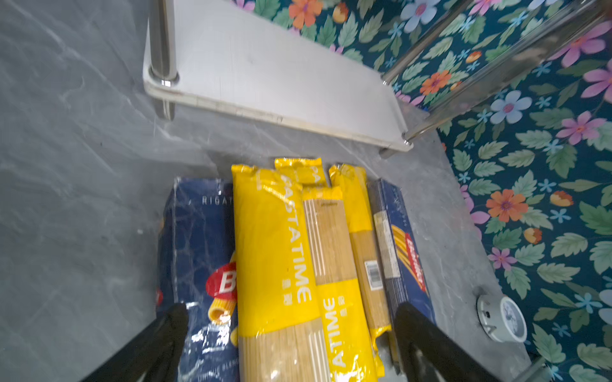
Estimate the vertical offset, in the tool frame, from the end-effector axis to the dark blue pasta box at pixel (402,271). Down by 0.151 metres.
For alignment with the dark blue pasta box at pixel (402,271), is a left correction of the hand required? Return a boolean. False
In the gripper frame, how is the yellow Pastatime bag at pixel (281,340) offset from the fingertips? Left by 0.009 metres, down by 0.104 metres, forward by 0.053 metres.
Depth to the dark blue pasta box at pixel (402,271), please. 0.316 metres.
